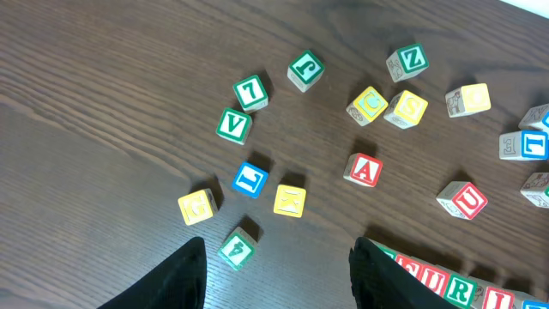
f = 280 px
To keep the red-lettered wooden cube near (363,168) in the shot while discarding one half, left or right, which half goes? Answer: Left.
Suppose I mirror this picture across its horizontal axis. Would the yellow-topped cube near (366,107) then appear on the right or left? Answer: Right.
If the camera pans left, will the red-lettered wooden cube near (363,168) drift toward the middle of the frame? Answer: No.
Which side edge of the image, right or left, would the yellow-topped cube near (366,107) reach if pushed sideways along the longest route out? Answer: Left.
